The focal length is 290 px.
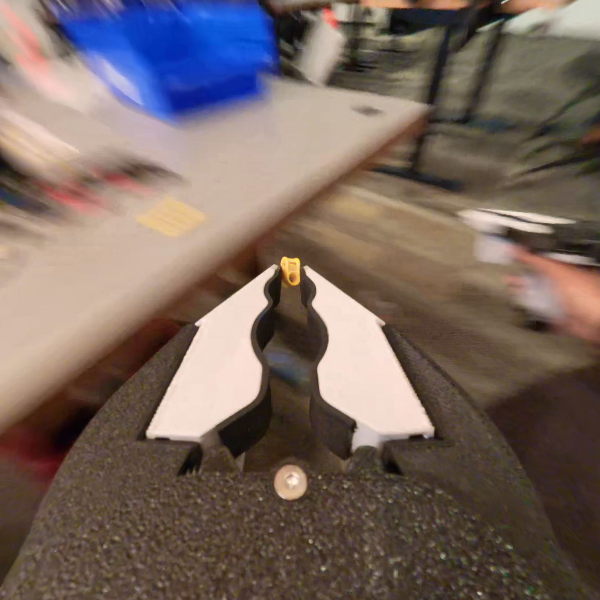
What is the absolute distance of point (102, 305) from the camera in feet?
0.654

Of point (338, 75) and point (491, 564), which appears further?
point (338, 75)

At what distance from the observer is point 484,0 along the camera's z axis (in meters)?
1.022

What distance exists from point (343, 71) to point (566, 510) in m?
4.500

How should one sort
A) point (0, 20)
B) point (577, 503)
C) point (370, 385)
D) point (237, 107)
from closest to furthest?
point (370, 385)
point (577, 503)
point (237, 107)
point (0, 20)

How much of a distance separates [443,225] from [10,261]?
1.522m

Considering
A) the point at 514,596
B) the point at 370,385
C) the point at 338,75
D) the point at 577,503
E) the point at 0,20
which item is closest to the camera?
the point at 514,596

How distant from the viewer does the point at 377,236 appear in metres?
1.367

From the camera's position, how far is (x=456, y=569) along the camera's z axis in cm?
4.3

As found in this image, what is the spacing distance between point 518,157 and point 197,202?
225.6 cm

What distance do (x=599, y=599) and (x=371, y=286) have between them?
1026 mm

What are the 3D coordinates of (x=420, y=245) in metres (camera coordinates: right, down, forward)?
(0.542, -0.247, 1.310)

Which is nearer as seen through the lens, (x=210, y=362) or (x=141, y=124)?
(x=210, y=362)

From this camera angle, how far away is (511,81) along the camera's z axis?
115.42 inches

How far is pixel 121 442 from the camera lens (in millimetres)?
61

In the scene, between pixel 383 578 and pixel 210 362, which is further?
pixel 210 362

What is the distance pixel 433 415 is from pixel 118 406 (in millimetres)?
75

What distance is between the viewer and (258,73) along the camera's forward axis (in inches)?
17.88

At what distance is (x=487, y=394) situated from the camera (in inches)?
33.56

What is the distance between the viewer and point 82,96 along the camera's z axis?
22.99 inches

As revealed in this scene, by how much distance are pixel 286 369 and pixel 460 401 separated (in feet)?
2.939

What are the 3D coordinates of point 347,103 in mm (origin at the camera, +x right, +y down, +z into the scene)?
(76, -317, 464)

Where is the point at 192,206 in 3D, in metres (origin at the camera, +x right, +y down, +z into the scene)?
(-0.105, -0.092, 0.280)
